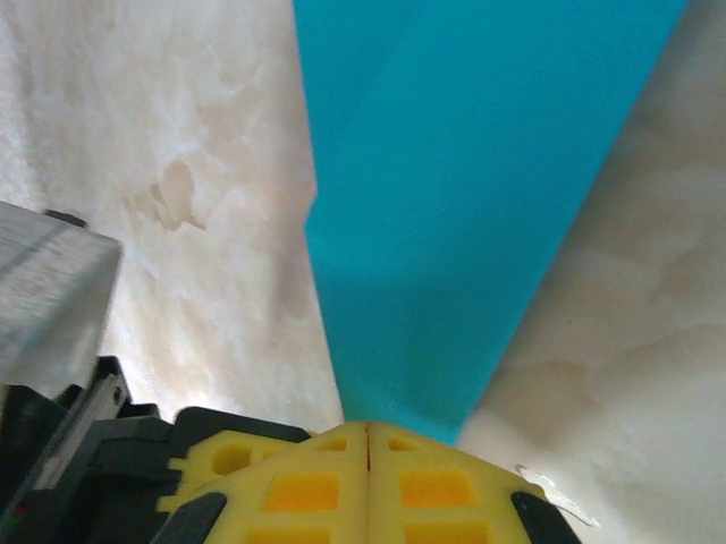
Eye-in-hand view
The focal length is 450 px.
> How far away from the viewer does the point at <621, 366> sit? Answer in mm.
77 mm
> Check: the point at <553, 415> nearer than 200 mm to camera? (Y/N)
Y
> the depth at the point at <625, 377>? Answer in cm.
7.7 cm
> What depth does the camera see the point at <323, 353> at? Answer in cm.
13.4 cm
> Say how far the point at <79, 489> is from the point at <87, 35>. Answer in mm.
196 mm
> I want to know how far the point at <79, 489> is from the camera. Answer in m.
0.100 m
